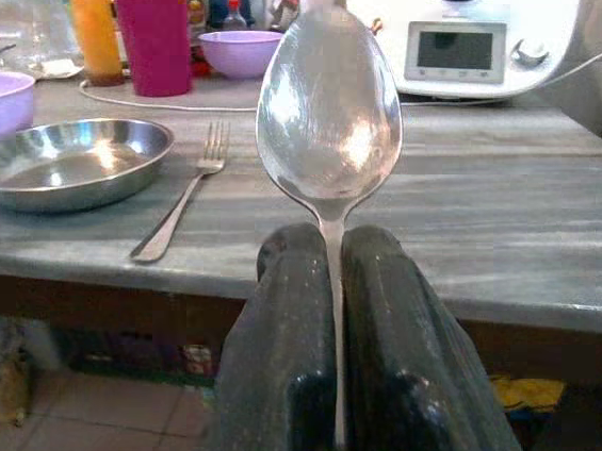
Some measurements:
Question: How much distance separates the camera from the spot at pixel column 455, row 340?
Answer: Along the camera's viewing axis, the spot at pixel column 455, row 340 is 65 mm out.

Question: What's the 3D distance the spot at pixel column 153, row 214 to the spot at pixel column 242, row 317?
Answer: Straight-line distance, the spot at pixel column 153, row 214 to the spot at pixel column 242, row 317: 258 mm.

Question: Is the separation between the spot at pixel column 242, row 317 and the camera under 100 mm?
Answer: Yep

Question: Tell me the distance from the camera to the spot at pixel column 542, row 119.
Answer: The range from the camera to the spot at pixel column 542, row 119 is 522 mm.

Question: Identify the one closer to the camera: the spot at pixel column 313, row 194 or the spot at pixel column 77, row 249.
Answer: Of the spot at pixel column 313, row 194 and the spot at pixel column 77, row 249, the shallower in depth is the spot at pixel column 313, row 194.

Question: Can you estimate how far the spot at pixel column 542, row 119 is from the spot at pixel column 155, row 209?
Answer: The distance from the spot at pixel column 155, row 209 to the spot at pixel column 542, row 119 is 460 mm.

